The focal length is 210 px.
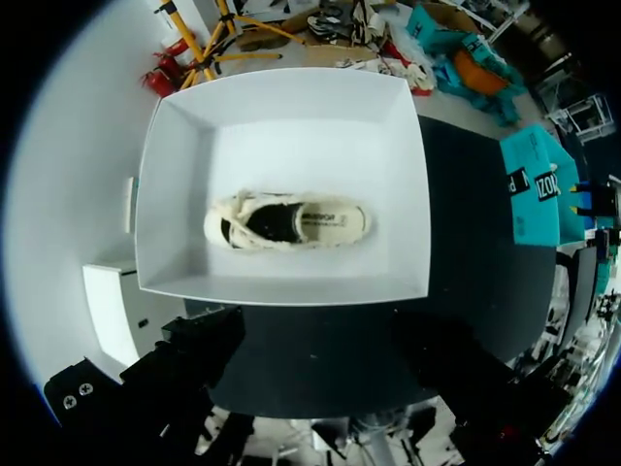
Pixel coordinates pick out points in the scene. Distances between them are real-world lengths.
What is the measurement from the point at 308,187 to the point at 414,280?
0.22m

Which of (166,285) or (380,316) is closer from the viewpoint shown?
(166,285)

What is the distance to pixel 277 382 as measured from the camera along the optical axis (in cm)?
34.5

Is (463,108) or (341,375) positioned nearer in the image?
(341,375)

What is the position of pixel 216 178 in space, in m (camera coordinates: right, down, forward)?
(-0.186, -0.113, 0.340)

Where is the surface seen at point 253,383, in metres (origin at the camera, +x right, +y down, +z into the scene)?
(-0.134, 0.312, 0.345)

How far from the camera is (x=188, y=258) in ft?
1.10

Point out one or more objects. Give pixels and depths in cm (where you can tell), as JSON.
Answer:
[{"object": "teal box", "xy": [534, 190]}, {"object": "white box", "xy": [407, 194], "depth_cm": 26.1}]

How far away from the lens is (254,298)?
0.22m

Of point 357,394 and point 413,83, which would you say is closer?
point 357,394

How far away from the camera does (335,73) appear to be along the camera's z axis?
0.695 ft

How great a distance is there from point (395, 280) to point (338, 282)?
0.09 meters

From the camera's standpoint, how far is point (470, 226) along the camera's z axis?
0.35 m

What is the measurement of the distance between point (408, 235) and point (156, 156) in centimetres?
39.4

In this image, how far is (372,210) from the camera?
13.64 inches

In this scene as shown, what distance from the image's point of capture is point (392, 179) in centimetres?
31.2

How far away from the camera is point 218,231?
287 mm

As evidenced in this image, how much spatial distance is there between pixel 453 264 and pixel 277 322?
14.35 inches
